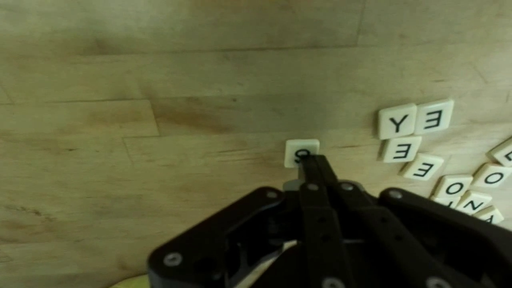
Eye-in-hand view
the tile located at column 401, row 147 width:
0.02 meters
